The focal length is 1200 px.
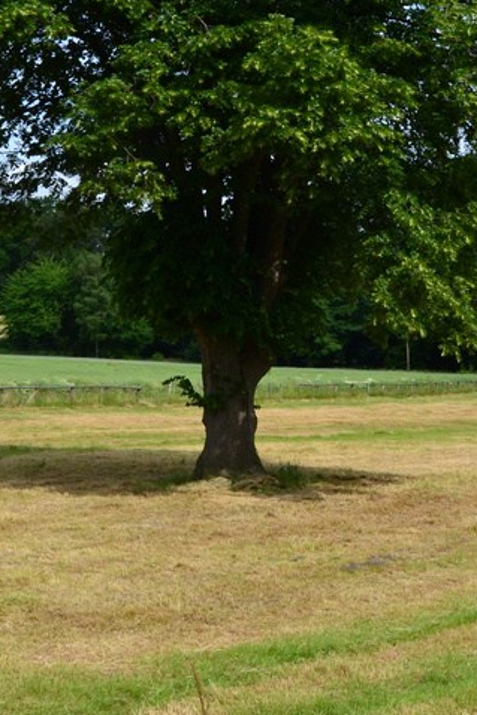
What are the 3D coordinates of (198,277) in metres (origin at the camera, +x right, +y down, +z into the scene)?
(-0.74, -1.48, 21.96)

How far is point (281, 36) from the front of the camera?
18.5m

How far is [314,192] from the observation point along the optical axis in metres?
21.3

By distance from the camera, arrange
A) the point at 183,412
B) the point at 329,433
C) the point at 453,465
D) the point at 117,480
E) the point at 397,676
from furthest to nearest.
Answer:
the point at 183,412
the point at 329,433
the point at 453,465
the point at 117,480
the point at 397,676

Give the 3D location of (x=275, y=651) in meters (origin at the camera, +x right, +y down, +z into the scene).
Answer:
(0.33, 2.62, 11.14)

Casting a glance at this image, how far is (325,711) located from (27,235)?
1909 centimetres

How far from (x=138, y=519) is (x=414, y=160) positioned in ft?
27.7

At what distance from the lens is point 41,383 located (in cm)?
5873

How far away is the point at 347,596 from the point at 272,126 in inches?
310

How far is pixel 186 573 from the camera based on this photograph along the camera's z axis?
1512 centimetres

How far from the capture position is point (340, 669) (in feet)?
34.5

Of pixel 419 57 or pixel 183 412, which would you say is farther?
pixel 183 412

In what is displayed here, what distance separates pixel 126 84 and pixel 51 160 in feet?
16.2

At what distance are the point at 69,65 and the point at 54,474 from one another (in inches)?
349

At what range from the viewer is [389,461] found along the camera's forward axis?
3161cm

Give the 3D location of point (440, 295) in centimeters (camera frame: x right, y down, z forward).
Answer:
(335, -105, 1999)

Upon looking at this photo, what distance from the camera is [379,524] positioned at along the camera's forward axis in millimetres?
19838

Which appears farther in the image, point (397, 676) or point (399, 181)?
point (399, 181)

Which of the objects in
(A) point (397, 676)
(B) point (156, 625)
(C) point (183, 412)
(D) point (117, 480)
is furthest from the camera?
(C) point (183, 412)

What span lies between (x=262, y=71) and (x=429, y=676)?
1104 centimetres

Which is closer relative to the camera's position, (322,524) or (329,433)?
(322,524)

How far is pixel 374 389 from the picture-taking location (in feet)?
242

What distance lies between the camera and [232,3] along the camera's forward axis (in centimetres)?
2031
